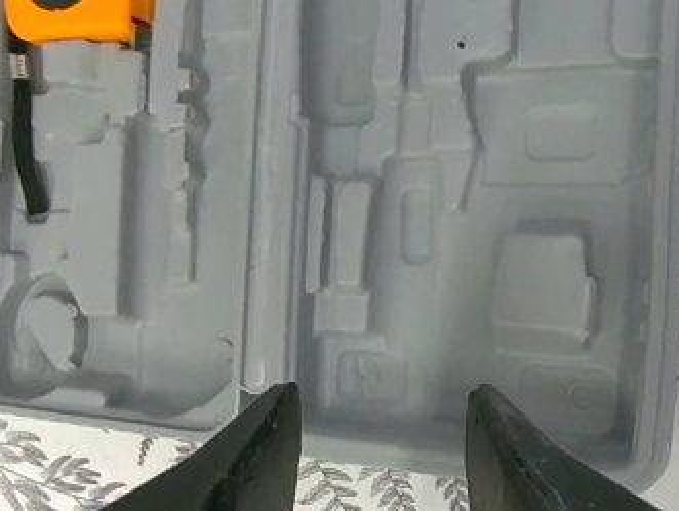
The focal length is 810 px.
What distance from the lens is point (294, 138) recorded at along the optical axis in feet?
0.825

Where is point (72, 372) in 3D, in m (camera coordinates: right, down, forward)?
(-0.099, 0.044, 0.301)

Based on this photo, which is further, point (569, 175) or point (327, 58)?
point (327, 58)

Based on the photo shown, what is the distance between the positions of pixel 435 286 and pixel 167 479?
0.512 ft

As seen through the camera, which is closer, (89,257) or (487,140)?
(487,140)

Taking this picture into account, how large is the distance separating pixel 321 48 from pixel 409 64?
0.032 m

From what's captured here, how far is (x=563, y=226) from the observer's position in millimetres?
227

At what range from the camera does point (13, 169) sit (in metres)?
0.317

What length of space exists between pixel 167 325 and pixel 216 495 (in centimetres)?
20.1

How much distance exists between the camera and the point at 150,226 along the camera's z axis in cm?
28.8

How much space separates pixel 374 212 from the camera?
0.248 meters

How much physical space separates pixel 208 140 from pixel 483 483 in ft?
0.637

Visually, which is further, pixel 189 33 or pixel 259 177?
pixel 189 33

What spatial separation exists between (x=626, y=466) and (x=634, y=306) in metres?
0.043

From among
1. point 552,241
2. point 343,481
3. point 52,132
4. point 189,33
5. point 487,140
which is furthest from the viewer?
point 52,132

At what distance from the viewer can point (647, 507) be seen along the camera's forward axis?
0.086 m

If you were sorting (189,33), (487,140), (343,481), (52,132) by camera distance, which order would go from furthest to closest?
(52,132) > (189,33) > (343,481) > (487,140)

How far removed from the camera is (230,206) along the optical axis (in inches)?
11.01

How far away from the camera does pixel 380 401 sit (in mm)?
250

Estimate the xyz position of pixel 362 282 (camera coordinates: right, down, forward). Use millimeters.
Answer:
(7, 8, 246)

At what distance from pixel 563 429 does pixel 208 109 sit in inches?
6.32

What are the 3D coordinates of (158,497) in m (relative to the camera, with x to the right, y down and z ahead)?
(-0.021, 0.028, 0.092)

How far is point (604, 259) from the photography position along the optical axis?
222 mm
